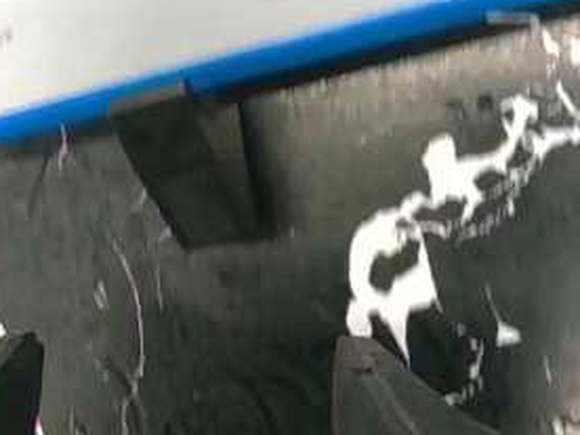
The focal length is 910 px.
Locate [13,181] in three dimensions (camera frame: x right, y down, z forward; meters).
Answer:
(-0.056, -0.007, 0.179)

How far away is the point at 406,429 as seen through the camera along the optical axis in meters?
0.099

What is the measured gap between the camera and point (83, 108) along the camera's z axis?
14.8 centimetres

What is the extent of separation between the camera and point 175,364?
0.579ft

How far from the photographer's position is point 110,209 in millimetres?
176

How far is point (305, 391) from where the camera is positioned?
17.2 cm

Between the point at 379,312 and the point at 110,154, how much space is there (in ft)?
0.194

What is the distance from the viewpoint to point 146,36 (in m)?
0.136

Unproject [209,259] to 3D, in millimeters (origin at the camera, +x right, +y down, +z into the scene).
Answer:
(-16, 8, 173)

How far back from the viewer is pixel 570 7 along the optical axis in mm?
154

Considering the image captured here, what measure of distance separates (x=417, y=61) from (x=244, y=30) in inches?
1.49

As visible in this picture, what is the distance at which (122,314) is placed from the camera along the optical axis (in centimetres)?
17.8

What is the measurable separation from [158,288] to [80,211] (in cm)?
2.2

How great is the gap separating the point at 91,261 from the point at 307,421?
5.2cm

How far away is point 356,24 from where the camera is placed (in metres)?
0.137

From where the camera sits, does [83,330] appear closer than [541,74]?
No

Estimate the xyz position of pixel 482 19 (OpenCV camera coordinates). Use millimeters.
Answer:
(32, -33, 156)
